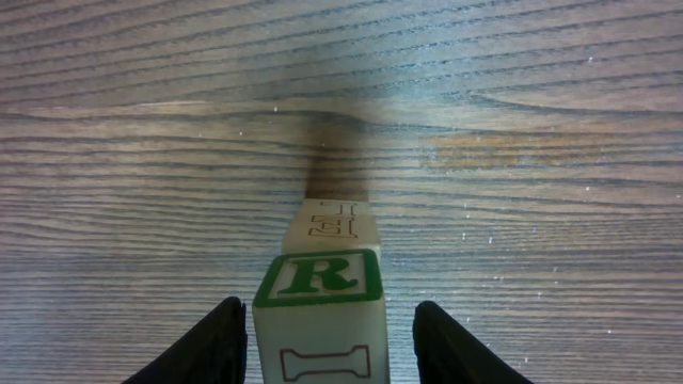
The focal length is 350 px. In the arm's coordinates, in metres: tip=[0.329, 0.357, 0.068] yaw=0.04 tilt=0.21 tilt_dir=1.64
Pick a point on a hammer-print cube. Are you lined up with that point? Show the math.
Hammer-print cube: at (318, 302)
Spot straight below the gripper: (337, 317)
Gap right in the image ≈ -0.004 m
Gap up in the image ≈ 0.013 m
Image right, in the arm's axes = (cos(yaw), sin(yaw)) = (cos(0.04), sin(0.04)) = (0.999, 0.040)
Image up, in the arm's axes = (-sin(yaw), cos(yaw)) = (-0.040, 0.999)
Move = gap right × image right + gap up × image up = -0.004 × (0.999, 0.040) + 0.013 × (-0.040, 0.999) = (-0.005, 0.013) m
Target = tip + move = (0.329, 0.357) + (-0.005, 0.013) = (0.324, 0.370) m
Distance to move = √((-0.005)² + 0.013²) = 0.014 m
Lined up (within 0.02 m)? 0.014 < 0.02, so yes
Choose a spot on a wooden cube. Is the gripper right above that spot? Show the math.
Wooden cube: at (333, 225)
Spot straight below the gripper: (337, 317)
Gap right in the image ≈ -0.002 m
Gap up in the image ≈ 0.017 m
Image right, in the arm's axes = (cos(yaw), sin(yaw)) = (cos(0.04), sin(0.04)) = (0.999, 0.040)
Image up, in the arm's axes = (-sin(yaw), cos(yaw)) = (-0.040, 0.999)
Move = gap right × image right + gap up × image up = -0.002 × (0.999, 0.040) + 0.017 × (-0.040, 0.999) = (-0.003, 0.017) m
Target = tip + move = (0.329, 0.357) + (-0.003, 0.017) = (0.326, 0.374) m
Distance to move = √((-0.003)² + 0.017²) = 0.017 m
Lined up (within 0.02 m)? 0.017 < 0.02, so yes
